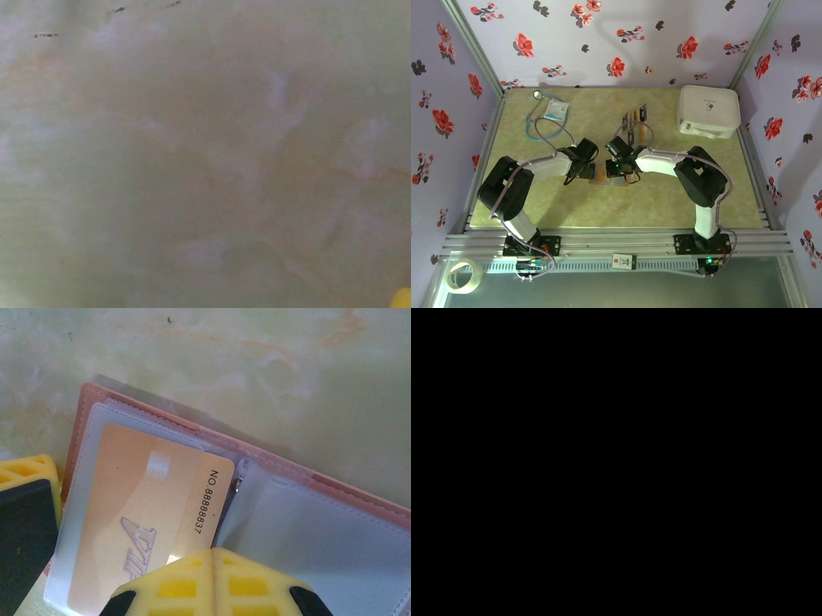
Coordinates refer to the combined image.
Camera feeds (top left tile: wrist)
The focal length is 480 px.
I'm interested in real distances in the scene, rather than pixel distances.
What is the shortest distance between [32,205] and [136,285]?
29 millimetres

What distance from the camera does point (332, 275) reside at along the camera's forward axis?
9.9 centimetres

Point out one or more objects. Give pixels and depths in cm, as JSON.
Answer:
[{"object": "table", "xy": [125, 82], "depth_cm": 9.8}]

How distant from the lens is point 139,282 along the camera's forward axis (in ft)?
0.34

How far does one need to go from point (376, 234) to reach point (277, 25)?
1.78 inches

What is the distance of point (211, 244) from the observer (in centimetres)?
10.0

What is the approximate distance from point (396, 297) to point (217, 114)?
5.0cm

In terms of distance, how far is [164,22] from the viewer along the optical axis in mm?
95

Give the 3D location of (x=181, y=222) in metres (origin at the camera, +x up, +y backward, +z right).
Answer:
(-0.014, -0.100, -0.005)

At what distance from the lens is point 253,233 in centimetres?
9.9

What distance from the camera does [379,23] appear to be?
0.09 m

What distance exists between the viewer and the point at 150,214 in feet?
0.33

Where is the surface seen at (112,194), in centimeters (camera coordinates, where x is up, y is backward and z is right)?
(-0.9, -10.1, -2.0)

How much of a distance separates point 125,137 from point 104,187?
0.46 inches

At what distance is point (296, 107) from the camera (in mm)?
96
